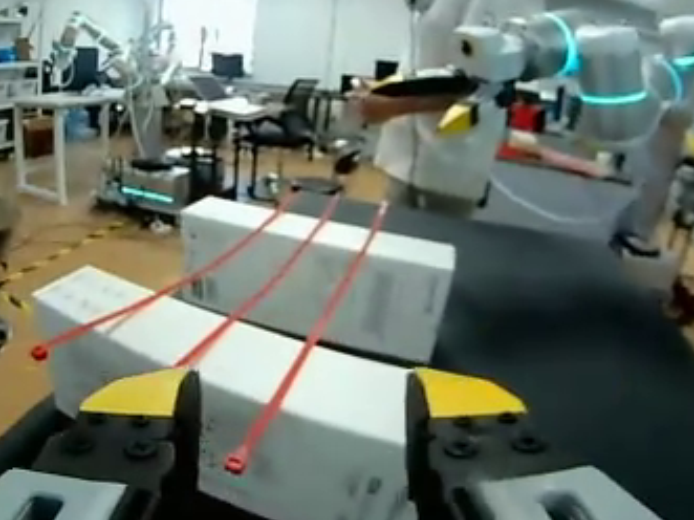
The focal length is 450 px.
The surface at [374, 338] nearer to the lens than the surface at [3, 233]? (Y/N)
Y
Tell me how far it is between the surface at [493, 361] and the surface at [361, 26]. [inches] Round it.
200 inches
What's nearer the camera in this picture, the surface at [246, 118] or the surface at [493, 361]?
the surface at [493, 361]
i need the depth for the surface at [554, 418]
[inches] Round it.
15 inches
